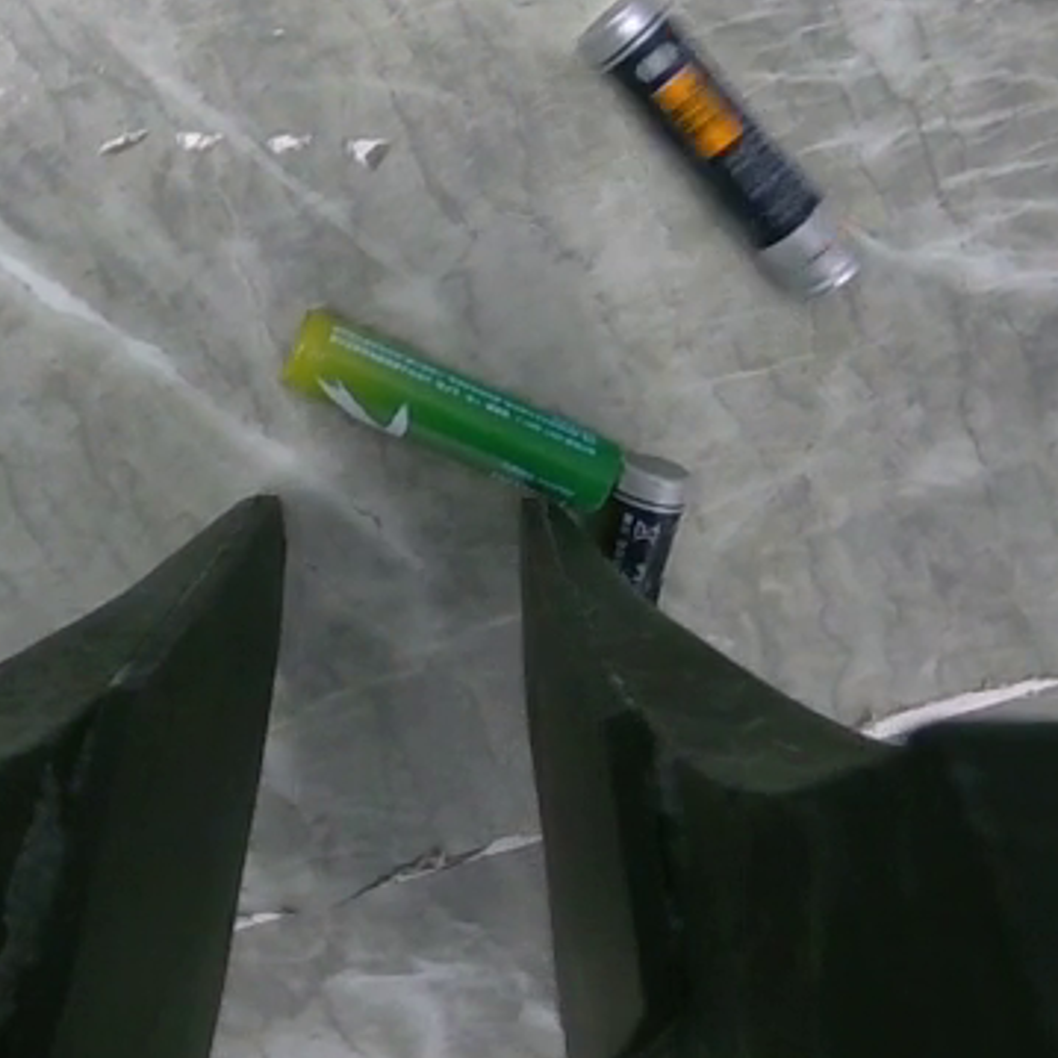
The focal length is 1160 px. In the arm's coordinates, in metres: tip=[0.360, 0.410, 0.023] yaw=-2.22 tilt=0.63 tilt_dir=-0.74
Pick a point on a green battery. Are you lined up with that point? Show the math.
Green battery: at (343, 363)
Spot straight below the gripper: (393, 516)
Error right in the picture ≈ -0.006 m
Error up in the picture ≈ 0.023 m
Picture right, in the arm's axes = (cos(yaw), sin(yaw)) = (cos(-2.22), sin(-2.22)) = (-0.605, -0.797)
Picture up, in the arm's axes = (-sin(yaw), cos(yaw)) = (0.797, -0.605)
Move = error right * picture right + error up * picture up = -0.006 * (-0.605, -0.797) + 0.023 * (0.797, -0.605) = (0.022, -0.009) m
New position = tip + move = (0.360, 0.410) + (0.022, -0.009) = (0.382, 0.401) m
Length of the move = sqrt(0.022^2 + (-0.009)^2) = 0.024 m
Lined up (within 0.02 m)? 0.024 >= 0.02, so no
